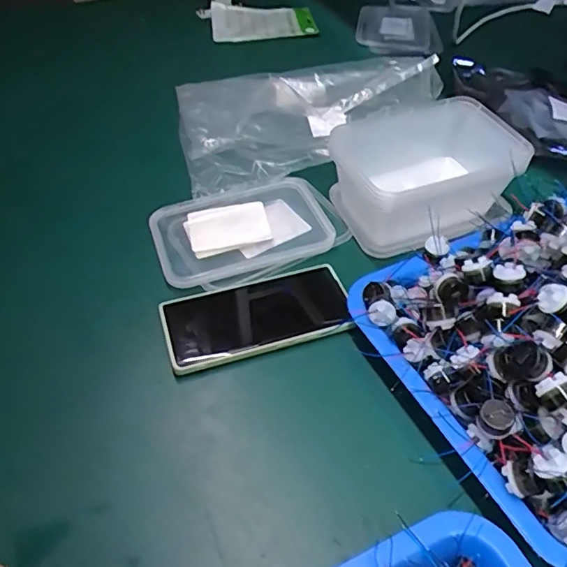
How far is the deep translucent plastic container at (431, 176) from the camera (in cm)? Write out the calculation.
Edges: (331, 201), (530, 142)
Physical size ≈ 21.1 cm
Apparent size = √((530 − 331)² + (201 − 142)²) = 208 px
Focal length ≈ 520 px
Depth = focal length × physical size ÷ apparent size = 520 × 21.1 ÷ 208 = 52.8 cm
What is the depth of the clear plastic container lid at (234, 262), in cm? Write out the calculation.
Edges: (157, 253), (324, 211)
Physical size ≈ 17.4 cm
Apparent size = √((324 − 157)² + (253 − 211)²) = 172 px
Depth = focal length × physical size ÷ apparent size = 520 × 17.4 ÷ 172 = 52.6 cm
